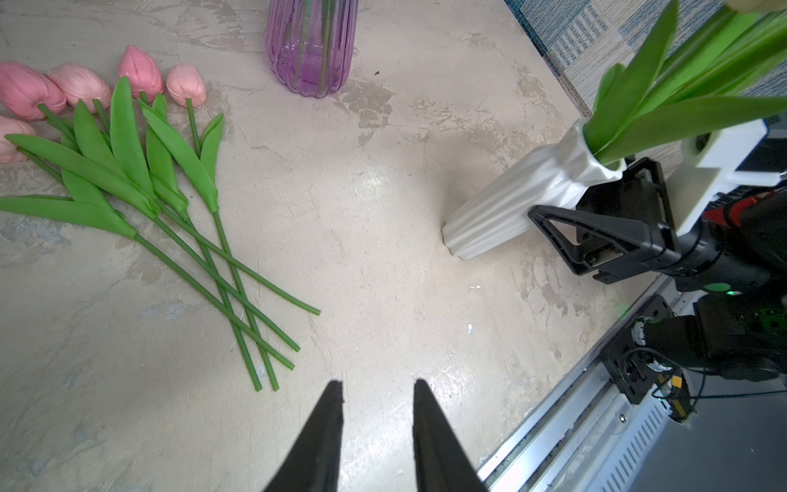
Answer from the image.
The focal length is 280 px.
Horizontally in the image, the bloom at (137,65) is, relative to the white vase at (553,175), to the left.
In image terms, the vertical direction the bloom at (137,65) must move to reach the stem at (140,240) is down.
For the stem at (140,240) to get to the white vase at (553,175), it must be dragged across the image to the right.
